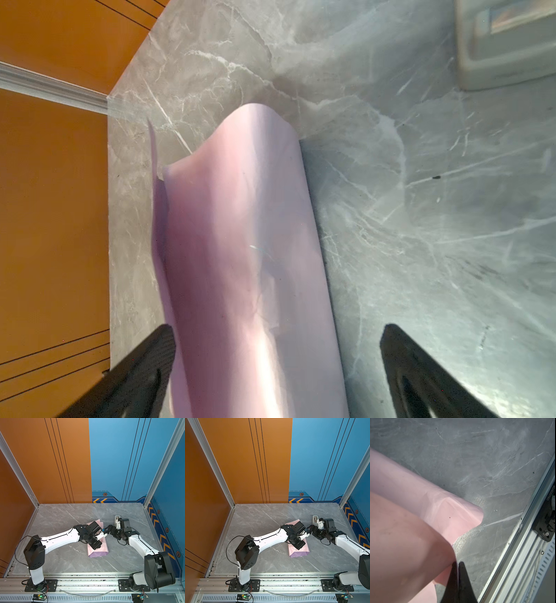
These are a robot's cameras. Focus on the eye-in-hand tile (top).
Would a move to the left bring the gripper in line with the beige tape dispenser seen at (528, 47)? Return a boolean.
False

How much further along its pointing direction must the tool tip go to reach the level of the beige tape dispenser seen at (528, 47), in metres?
The beige tape dispenser seen at (528, 47): 0.06 metres.

